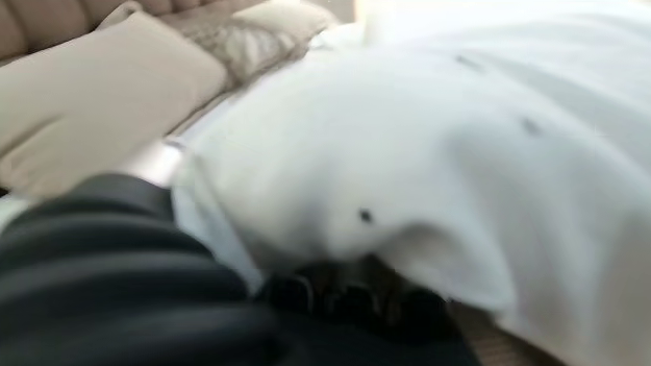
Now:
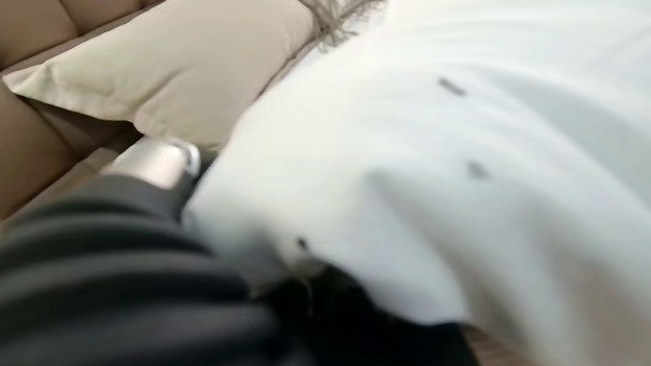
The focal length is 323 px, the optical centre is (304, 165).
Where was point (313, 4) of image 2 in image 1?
[226, 59]
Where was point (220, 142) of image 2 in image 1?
hidden
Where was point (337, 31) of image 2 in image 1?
[252, 85]
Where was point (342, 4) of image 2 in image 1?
[256, 62]
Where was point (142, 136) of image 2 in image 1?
[4, 191]
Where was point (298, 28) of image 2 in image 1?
[208, 81]
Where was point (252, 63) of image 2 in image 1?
[150, 112]
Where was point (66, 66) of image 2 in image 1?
out of view
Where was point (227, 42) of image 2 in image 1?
[122, 90]
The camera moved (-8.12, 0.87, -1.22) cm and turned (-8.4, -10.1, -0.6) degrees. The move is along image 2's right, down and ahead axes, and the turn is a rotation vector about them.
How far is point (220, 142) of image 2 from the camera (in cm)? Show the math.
Match in image 1: hidden, so can't triangulate
Depth by eye ≈ 61.7 cm
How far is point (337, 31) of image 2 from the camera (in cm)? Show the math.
Match in image 1: (252, 85)
Lens distortion: small
Without the rotation = (252, 85) rotated by (8.4, 10.1, 0.6) degrees = (309, 33)
Shift in x = 309 - 337 = -28 px
Pixels from centre = 309 - 304 = 5 px
Depth = (focal length × move right - pixels from centre × move ahead) / shift = (323 × (-8.12) - 5 × (-1.22)) / (-28) = (-2622.76 - (-6.1)) / (-28) = -2616.66 / (-28) = 93.5 cm
